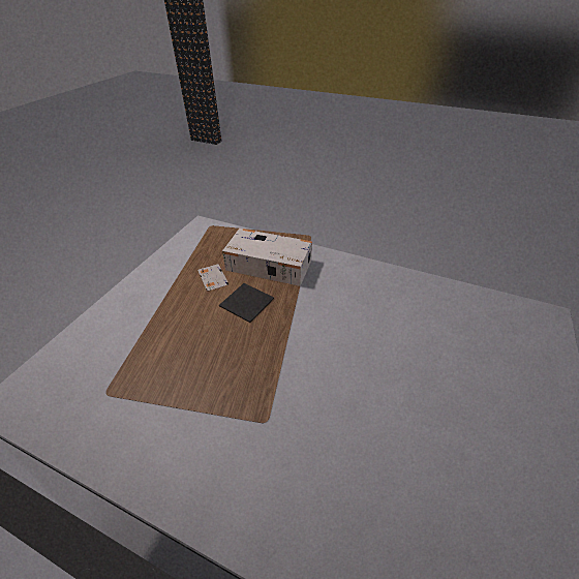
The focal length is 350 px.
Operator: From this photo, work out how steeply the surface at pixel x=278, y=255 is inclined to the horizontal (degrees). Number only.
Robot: 1
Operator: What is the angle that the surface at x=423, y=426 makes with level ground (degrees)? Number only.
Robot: 0
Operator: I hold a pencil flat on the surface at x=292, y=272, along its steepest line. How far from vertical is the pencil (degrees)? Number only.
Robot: 0
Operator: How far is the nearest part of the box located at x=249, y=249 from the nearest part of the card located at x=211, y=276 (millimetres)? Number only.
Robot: 8
